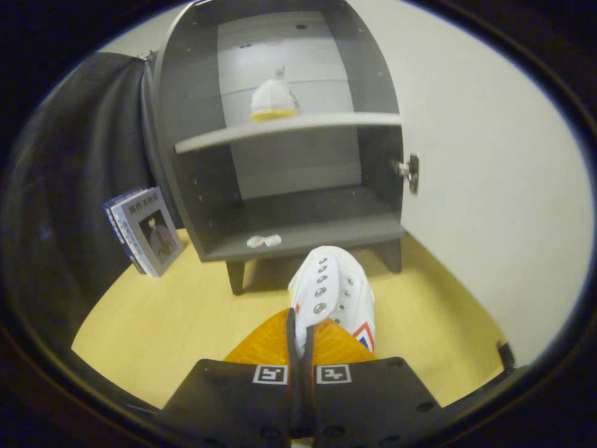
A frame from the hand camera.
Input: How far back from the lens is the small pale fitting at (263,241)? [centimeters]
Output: Approximately 33.6 cm.
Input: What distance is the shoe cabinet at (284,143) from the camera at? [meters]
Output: 0.504 m, roughly.
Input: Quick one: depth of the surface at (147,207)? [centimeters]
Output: Somewhere near 43.4 cm.
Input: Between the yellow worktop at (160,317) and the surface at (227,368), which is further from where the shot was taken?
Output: The yellow worktop at (160,317) is more distant.
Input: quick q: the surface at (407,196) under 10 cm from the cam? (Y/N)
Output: N
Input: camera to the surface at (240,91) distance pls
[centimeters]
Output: Its depth is about 40.7 cm.
